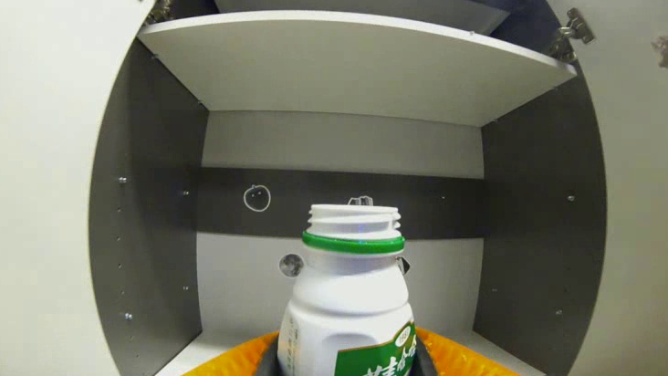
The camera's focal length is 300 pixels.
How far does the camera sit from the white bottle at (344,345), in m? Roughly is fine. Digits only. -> 0.09
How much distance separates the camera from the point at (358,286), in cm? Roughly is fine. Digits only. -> 9
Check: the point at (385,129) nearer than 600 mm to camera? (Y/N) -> Y.
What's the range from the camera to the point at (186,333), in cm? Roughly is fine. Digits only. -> 35
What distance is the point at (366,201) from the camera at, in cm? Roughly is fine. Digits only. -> 45
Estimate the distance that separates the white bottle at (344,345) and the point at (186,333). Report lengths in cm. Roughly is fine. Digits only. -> 39
